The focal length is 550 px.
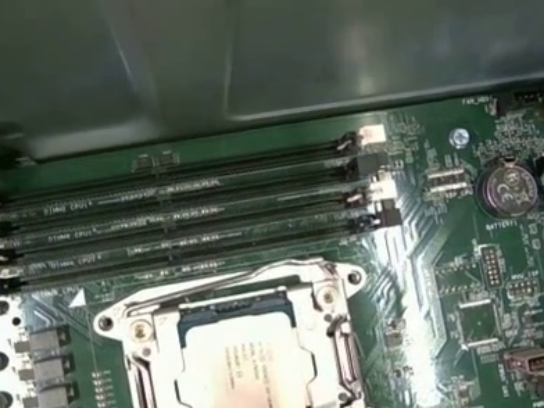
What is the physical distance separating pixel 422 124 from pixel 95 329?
149 mm

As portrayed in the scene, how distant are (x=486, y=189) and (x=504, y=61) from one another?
4.7 centimetres

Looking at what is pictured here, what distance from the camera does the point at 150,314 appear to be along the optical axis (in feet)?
0.637

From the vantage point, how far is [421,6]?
142 millimetres

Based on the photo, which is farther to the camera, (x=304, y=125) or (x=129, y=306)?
(x=304, y=125)

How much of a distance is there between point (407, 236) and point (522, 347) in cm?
6.3

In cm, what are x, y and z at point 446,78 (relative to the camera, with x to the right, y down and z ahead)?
(6.3, -4.6, 20.7)

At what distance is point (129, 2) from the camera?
0.382 ft

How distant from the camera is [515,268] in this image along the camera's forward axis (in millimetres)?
218

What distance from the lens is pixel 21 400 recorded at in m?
0.189

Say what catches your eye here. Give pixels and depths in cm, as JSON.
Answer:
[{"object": "cpu cover", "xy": [326, 349], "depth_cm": 19.8}]

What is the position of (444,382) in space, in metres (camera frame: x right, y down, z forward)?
(0.066, 0.068, 0.208)

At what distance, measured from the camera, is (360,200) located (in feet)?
0.676

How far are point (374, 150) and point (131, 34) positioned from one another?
0.359 ft

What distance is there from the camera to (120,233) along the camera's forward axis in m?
0.201

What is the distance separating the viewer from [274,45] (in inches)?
5.92

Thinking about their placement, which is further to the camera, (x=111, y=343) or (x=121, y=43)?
(x=111, y=343)
